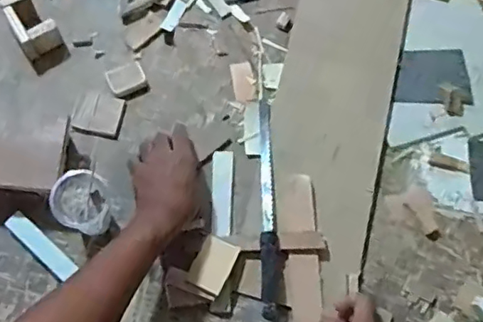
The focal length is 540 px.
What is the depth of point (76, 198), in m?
0.655
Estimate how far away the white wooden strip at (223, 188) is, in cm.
73.1
